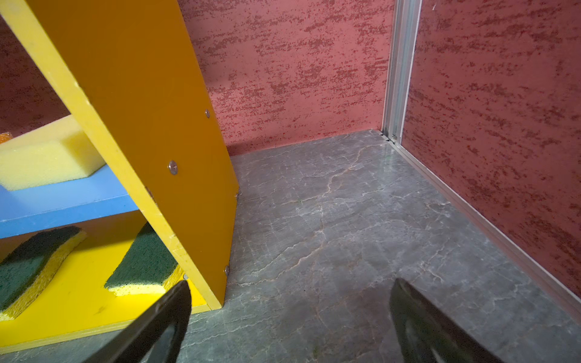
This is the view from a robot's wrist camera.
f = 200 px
Question: what is distance of the surface at 460,261 to the camera
Give it in mm. No need to be exact. Number only.
Answer: 206

Question: is the surface at 332,52 further away than 210 millimeters from cam
Answer: Yes

Question: From where this photo was taken, how far away is the surface at 140,310, in mm? No need to be exact. Number only.
Answer: 209

Question: Of the surface at 150,168 and the surface at 143,307, which is a longer way from the camera?
Answer: surface at 143,307

Question: distance from camera to the surface at 221,301, in mm? No need to be exact. Number only.
Answer: 206

